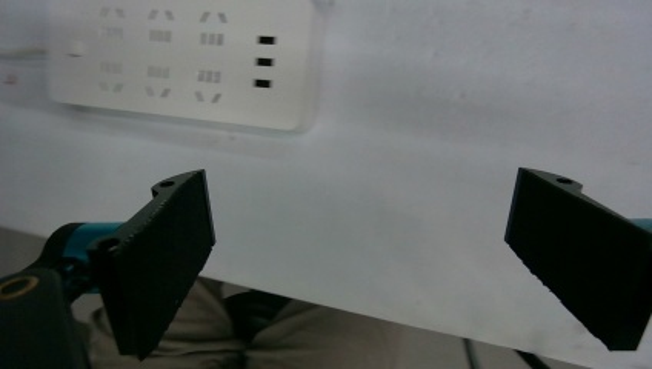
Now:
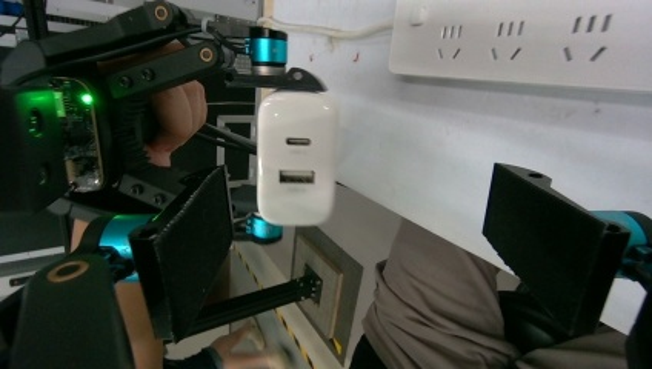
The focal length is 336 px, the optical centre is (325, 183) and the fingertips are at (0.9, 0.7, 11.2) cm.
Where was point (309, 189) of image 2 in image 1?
out of view
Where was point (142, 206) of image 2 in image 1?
out of view
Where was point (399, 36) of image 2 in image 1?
[56, 63]
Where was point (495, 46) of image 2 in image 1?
[150, 85]
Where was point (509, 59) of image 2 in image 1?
[161, 96]
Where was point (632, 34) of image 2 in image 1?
[232, 87]
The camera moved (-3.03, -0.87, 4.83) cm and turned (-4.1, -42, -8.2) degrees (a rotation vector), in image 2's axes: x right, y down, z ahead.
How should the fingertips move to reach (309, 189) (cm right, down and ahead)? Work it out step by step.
In image 1: out of view, so can't triangulate
Estimated depth ≈ 12.0 cm
Right of the camera = (x - centre x) × depth / focal length = (309 - 325) × 12.0 / 336 = -0.6 cm
Down from the camera = (y - centre y) × depth / focal length = (189 - 183) × 12.0 / 336 = 0.2 cm
Offset = (right, down, depth) - fingertips = (-0.6, 0.2, 12.0) - (0.9, 0.7, 11.2) = (-1.5, -0.5, 0.8) cm
Would closing now pinch that exact spot? maybe
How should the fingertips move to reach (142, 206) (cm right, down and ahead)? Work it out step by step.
In image 1: out of view, so can't triangulate
Estimated depth ≈ 15.9 cm
Right of the camera = (x - centre x) × depth / focal length = (142 - 325) × 15.9 / 336 = -8.7 cm
Down from the camera = (y - centre y) × depth / focal length = (206 - 183) × 15.9 / 336 = 1.1 cm
Offset = (right, down, depth) - fingertips = (-8.7, 1.1, 15.9) - (0.9, 0.7, 11.2) = (-9.6, 0.4, 4.7) cm
Would closing now pinch that exact spot? no
